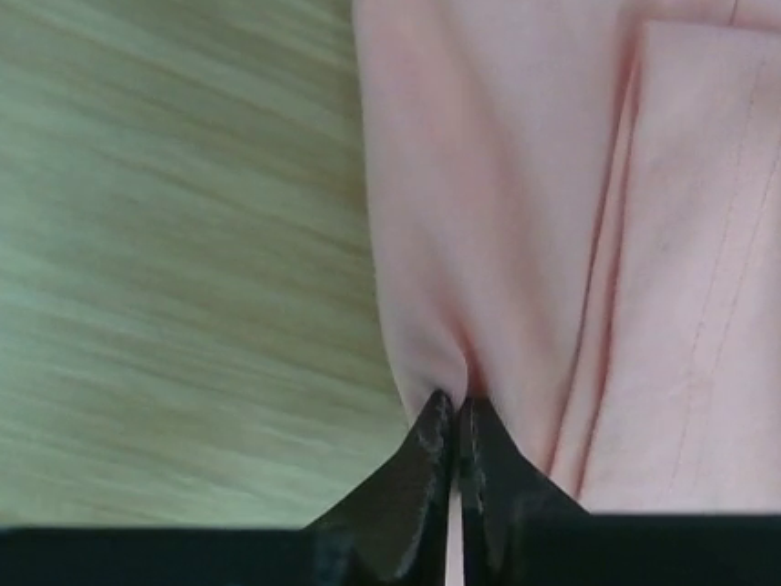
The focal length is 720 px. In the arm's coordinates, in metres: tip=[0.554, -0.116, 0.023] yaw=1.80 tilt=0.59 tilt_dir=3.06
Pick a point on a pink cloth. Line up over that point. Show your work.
Pink cloth: at (716, 167)
Going straight down, the gripper lands at: (456, 400)
Error right in the image: about 0.054 m
Error up in the image: about 0.048 m
Image right, in the arm's axes = (cos(yaw), sin(yaw)) = (cos(1.80), sin(1.80)) = (-0.227, 0.974)
Image up, in the arm's axes = (-sin(yaw), cos(yaw)) = (-0.974, -0.227)
Move = error right * image right + error up * image up = 0.054 * (-0.227, 0.974) + 0.048 * (-0.974, -0.227) = (-0.059, 0.042) m
New position = tip + move = (0.554, -0.116) + (-0.059, 0.042) = (0.495, -0.074) m
Distance to move = sqrt((-0.059)^2 + 0.042^2) = 0.072 m
Lined up before moving (within 0.02 m)? 0.072 >= 0.02, so no
